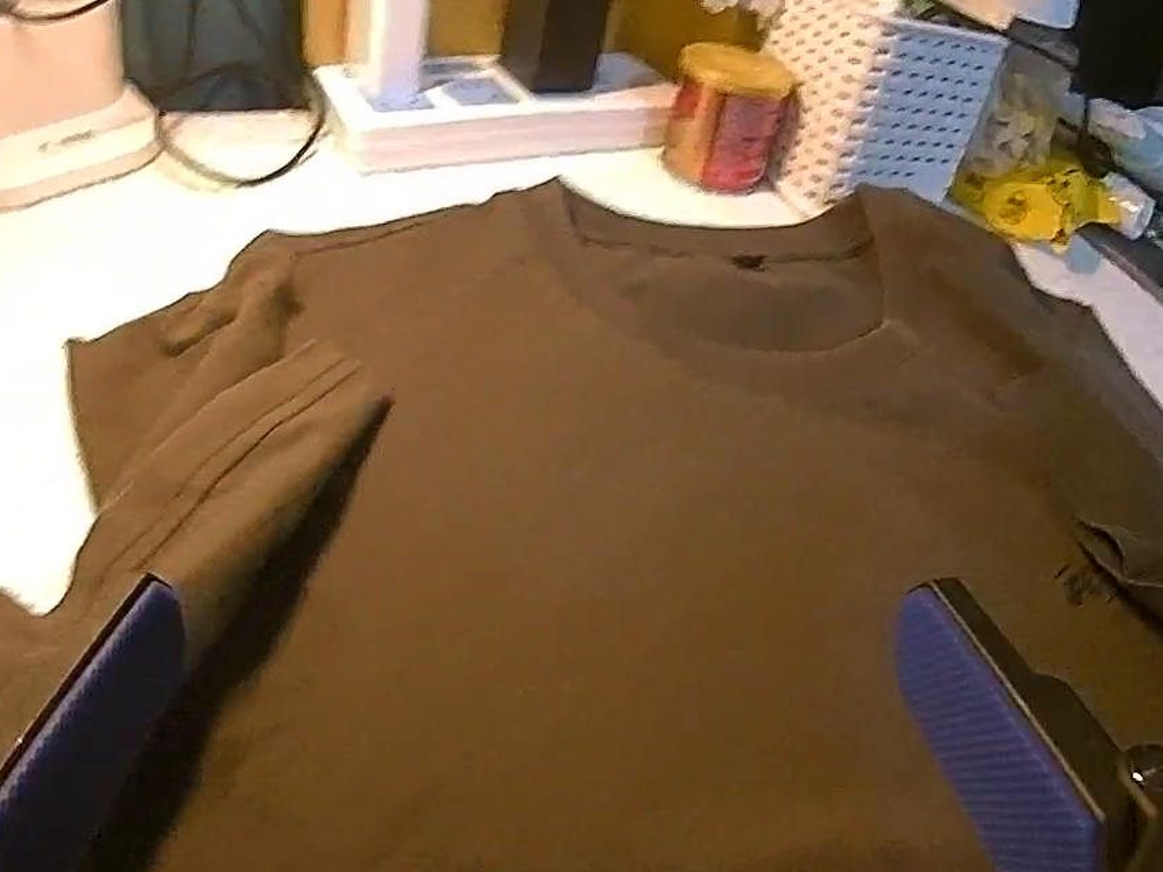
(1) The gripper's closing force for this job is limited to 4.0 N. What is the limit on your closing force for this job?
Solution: 4.0 N
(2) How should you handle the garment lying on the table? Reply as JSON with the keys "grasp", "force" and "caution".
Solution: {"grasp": "pinch a raised fold or the edge of a sleeve between the fingers", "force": "gentle but firm enough that the fabric does not slip", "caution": "lift slowly and keep the cloth clear of the items at the back of the table"}
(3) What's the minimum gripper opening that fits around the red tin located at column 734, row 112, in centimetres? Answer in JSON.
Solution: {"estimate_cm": 6.2}
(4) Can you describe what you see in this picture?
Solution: A short-sleeved garment lies spread out on a white surface in front of my two gripper fingers, with a small canister, a perforated white container and other items behind it.
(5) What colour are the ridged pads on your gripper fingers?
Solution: The pads are bluish purple.
